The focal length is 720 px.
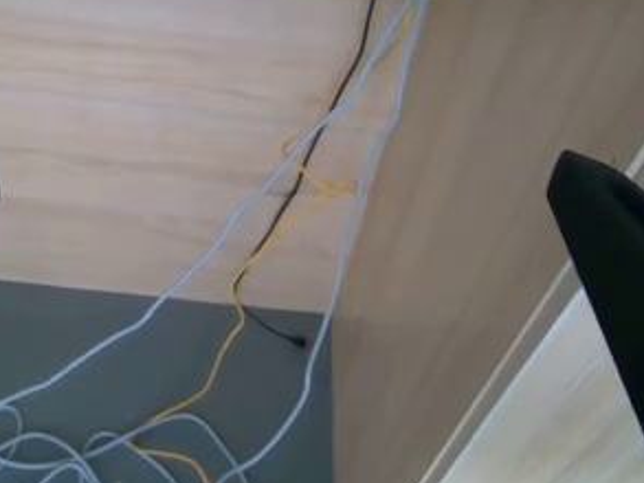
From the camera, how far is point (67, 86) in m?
0.94

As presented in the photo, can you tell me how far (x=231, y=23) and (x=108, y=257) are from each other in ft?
1.67

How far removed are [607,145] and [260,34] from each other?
22.12 inches

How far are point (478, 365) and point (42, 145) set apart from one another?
0.72 m

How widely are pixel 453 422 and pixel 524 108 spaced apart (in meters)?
0.26

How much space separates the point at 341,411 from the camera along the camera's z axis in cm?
111.4

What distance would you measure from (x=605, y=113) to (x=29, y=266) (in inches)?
41.13

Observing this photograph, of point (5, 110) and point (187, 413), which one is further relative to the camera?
point (187, 413)

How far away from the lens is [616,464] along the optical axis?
61.2cm

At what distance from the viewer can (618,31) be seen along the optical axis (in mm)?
419

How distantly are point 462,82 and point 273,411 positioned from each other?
66.7cm

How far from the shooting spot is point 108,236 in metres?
1.16

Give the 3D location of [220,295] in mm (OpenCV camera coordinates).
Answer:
(-179, 94, 1261)

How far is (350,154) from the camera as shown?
101.3 cm

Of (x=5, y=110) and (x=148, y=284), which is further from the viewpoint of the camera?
(x=148, y=284)

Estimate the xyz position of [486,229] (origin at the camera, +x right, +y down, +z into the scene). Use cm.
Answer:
(12.5, -1.0, 59.1)

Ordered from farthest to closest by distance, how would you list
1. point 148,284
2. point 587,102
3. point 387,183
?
point 148,284, point 387,183, point 587,102

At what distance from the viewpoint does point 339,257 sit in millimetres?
1175

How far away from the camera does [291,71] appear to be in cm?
92.4

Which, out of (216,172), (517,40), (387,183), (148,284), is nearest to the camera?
(517,40)

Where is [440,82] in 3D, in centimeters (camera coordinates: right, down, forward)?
(11.9, -16.4, 76.5)

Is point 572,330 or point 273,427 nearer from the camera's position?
point 572,330

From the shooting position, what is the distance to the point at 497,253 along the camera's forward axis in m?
0.56
